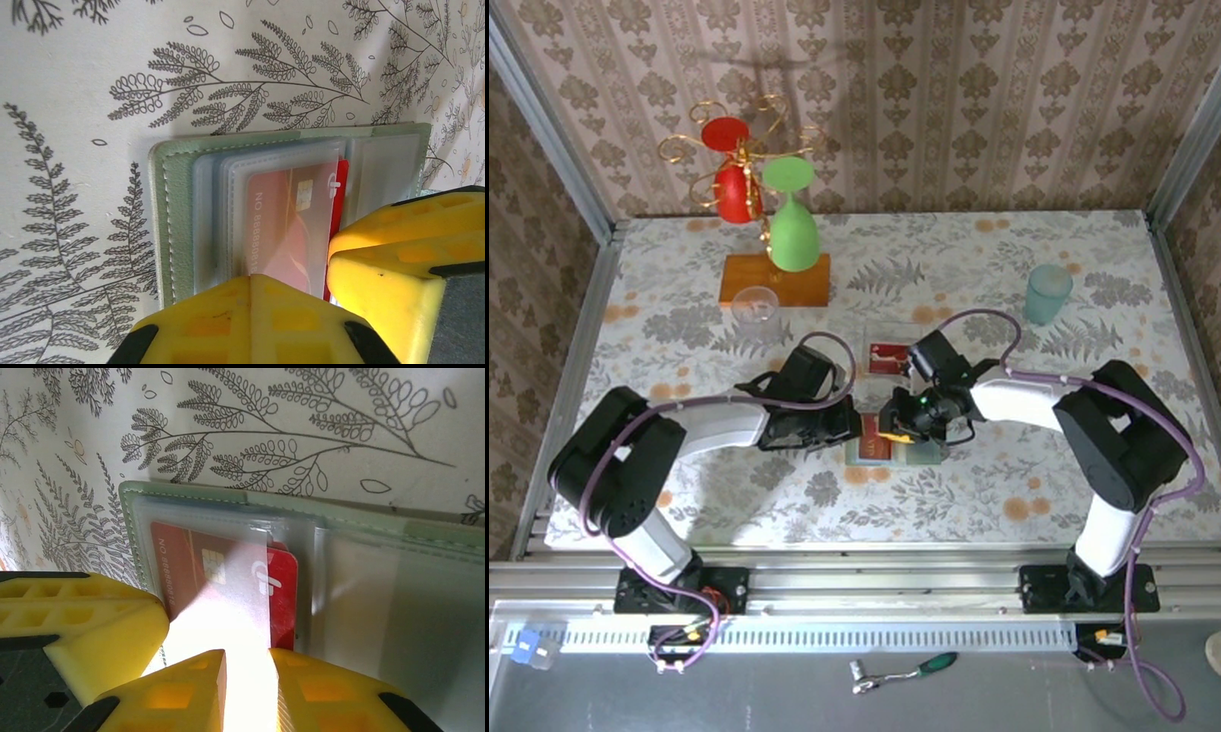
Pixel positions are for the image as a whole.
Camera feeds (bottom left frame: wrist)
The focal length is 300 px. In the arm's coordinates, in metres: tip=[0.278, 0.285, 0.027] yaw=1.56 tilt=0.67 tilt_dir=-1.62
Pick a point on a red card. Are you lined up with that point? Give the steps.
Red card: at (190, 561)
Spot straight below the gripper: (259, 651)
Gap right in the picture ≈ -0.027 m
Gap up in the picture ≈ 0.027 m
Picture right, in the arm's axes = (cos(yaw), sin(yaw)) = (cos(1.56), sin(1.56)) = (0.011, 1.000)
Picture up, in the arm's axes = (-sin(yaw), cos(yaw)) = (-1.000, 0.011)
Move = gap right · picture right + gap up · picture up = -0.027 · (0.011, 1.000) + 0.027 · (-1.000, 0.011) = (-0.027, -0.027) m
Target = tip + move = (0.278, 0.285) + (-0.027, -0.027) = (0.251, 0.258) m
Length of the move = √((-0.027)² + (-0.027)²) = 0.038 m
Lined up (within 0.02 m)? 0.038 ≥ 0.02, so no
